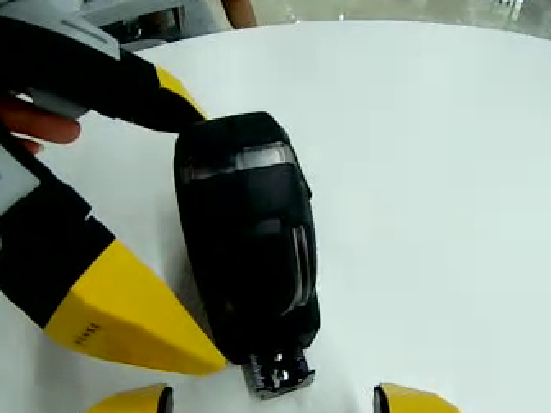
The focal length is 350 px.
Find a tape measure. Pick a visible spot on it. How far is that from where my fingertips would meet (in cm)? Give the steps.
Where the fingertips would meet: at (287, 384), depth ≈ 12.5 cm
Tape measure: at (246, 240), depth ≈ 11.0 cm
Forward = object depth − fingertip depth = 11.0 − 12.5 = -1.5 cm
Right of the fingertips ≈ -1.4 cm
Down from the fingertips ≈ -5.7 cm
Distance = √(forward² + right² + down²) = √((-1.5)² + (-1.4)² + (-5.7)²) = 6.1 cm
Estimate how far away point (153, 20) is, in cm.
121.3
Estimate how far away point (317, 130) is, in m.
0.26
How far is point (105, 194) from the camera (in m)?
0.22
